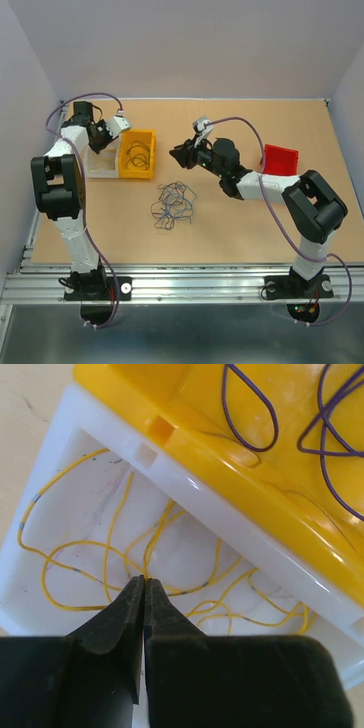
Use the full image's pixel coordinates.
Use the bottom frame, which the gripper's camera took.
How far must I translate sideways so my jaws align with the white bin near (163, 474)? right 8 mm
